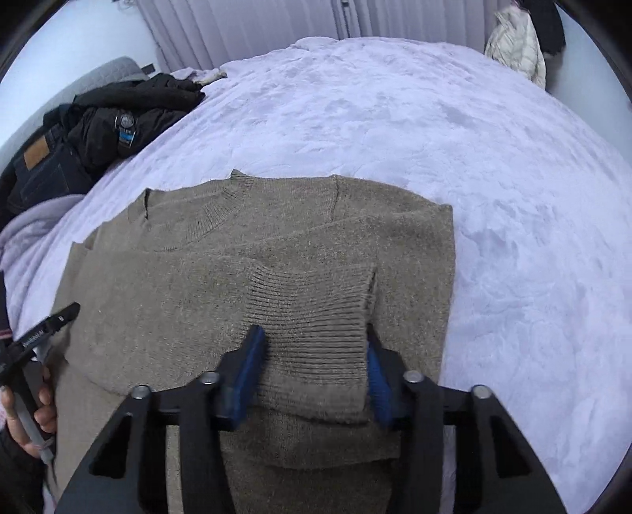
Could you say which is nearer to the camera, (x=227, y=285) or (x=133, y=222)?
(x=227, y=285)

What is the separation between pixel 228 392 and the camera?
6.8 centimetres

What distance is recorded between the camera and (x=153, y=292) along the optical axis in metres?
0.15

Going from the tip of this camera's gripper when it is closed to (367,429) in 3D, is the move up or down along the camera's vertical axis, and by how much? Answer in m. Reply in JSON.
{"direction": "down", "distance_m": 0.027}

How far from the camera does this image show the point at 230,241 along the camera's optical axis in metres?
0.17

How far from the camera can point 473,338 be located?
0.320 ft

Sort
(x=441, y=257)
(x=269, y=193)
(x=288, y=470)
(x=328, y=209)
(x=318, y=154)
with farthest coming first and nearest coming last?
(x=318, y=154) → (x=269, y=193) → (x=328, y=209) → (x=441, y=257) → (x=288, y=470)

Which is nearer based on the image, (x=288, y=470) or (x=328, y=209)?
(x=288, y=470)

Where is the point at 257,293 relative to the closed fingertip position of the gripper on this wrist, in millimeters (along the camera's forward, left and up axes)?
(0, 29, 24)

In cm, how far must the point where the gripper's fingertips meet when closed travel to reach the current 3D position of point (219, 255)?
8.0

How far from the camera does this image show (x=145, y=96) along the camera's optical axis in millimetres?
343

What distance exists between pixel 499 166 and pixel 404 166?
0.09 m

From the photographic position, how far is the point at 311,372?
3.86 inches

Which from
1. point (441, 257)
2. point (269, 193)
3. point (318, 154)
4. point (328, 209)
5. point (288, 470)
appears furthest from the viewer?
point (318, 154)

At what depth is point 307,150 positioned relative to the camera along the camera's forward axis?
0.21 meters

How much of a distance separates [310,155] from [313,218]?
90 millimetres

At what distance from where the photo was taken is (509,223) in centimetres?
12.3

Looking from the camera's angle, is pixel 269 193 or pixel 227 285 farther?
pixel 269 193

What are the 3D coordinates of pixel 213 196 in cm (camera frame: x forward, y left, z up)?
(20.2, 8.8, 6.7)

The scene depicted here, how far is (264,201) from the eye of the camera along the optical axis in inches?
7.10

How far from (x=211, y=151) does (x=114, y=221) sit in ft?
0.51

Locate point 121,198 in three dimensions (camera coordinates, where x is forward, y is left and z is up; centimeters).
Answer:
(29.2, 30.2, 11.6)

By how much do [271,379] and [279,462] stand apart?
1.58 inches

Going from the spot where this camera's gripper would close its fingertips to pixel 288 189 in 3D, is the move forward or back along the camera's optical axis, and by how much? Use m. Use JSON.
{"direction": "forward", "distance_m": 0.051}

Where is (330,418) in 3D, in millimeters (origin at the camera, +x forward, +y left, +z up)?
(85, -9, -60)

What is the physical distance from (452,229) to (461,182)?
61mm

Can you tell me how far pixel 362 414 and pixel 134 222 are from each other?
280mm
